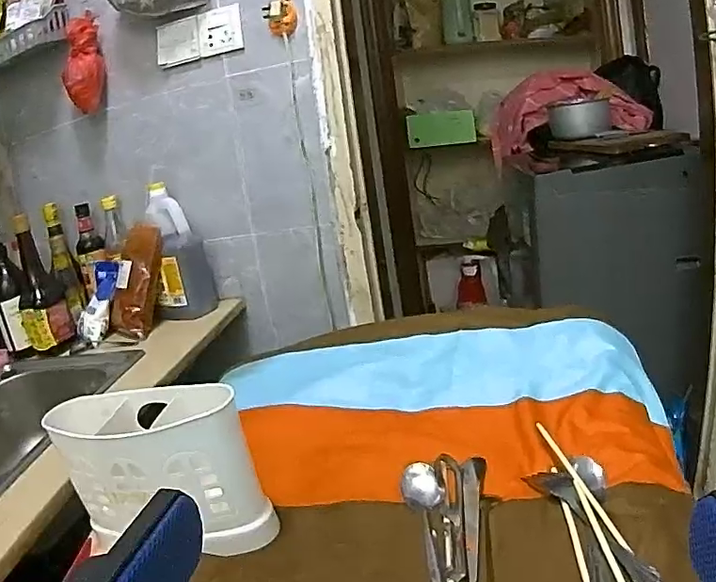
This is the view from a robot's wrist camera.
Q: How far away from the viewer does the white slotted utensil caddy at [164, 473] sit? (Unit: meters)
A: 0.412
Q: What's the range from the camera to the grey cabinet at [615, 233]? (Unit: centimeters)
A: 129.4
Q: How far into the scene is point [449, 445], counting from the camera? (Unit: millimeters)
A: 532
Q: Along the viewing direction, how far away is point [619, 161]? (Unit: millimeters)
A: 1271
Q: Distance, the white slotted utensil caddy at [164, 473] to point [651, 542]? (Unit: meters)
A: 0.369
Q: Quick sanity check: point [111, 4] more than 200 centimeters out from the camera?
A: no
